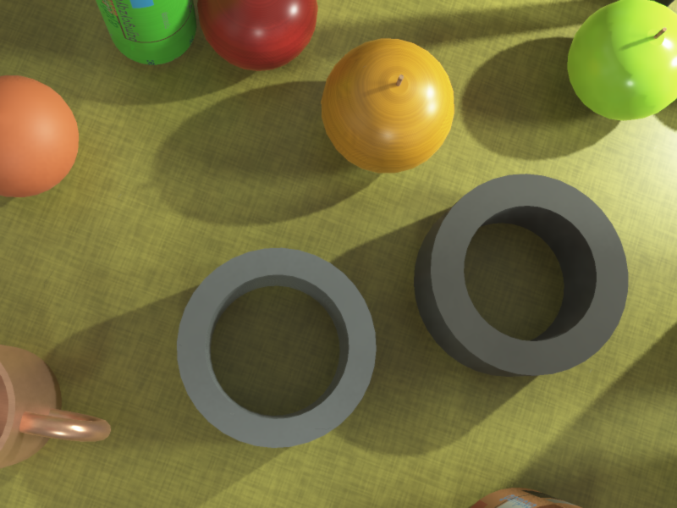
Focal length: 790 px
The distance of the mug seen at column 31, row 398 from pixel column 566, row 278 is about 12in.
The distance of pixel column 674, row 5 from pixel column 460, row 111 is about 7in.
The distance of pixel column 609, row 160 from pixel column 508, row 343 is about 6in.
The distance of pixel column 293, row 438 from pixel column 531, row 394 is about 6in.
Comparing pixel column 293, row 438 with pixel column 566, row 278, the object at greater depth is pixel column 566, row 278.
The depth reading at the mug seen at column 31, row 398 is 15in.
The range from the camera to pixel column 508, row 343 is 17in.
